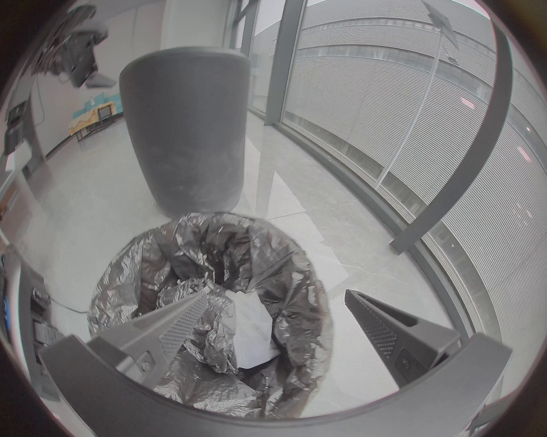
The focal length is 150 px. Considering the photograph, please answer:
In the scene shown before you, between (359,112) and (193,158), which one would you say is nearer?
(193,158)

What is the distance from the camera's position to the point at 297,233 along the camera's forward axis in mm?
478

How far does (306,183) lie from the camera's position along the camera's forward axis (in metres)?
0.690

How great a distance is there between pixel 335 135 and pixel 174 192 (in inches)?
36.44

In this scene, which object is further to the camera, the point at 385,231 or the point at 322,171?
the point at 322,171

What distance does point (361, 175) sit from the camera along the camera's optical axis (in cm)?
71.6

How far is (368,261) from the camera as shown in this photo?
428 millimetres

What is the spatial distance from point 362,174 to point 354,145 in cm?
17.3

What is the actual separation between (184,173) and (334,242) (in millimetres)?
476

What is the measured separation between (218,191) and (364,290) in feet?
1.651

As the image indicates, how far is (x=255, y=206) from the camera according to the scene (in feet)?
1.763

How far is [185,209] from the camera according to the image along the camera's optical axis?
0.374 metres

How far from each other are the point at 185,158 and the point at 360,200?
72.9cm

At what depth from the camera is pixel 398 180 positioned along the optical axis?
1.775 ft

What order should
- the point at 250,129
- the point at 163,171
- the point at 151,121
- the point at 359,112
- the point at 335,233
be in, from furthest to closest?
the point at 250,129 → the point at 359,112 → the point at 335,233 → the point at 163,171 → the point at 151,121

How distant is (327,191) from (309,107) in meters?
0.741

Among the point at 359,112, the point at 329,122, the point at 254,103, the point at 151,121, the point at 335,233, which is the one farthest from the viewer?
the point at 254,103

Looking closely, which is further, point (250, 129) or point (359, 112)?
point (250, 129)

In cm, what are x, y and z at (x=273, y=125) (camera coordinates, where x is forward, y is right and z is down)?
(130.7, 0.9, -91.9)

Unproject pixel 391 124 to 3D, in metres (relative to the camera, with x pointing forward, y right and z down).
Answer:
(0.484, 0.541, -0.429)

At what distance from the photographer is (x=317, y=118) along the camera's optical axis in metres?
0.890

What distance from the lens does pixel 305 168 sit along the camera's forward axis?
800 millimetres

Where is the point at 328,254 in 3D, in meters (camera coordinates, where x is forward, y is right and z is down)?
(0.434, 0.173, 0.109)
